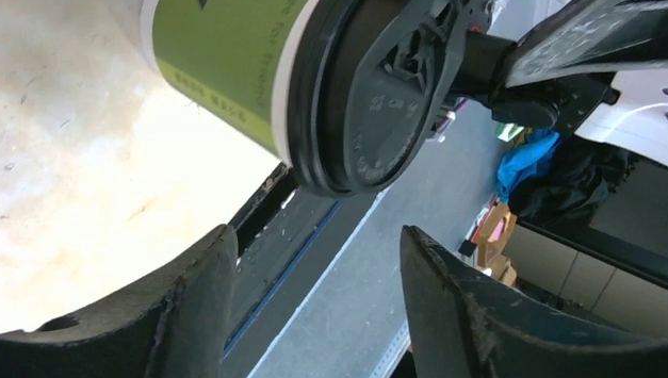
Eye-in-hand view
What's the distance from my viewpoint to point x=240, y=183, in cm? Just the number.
30.0
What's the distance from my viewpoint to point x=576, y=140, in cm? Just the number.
81.2
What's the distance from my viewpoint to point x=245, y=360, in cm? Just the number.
38.7
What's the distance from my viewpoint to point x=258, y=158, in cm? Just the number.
30.5
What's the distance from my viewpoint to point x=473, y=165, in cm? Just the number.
70.6
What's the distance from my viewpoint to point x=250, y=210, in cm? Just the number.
32.5
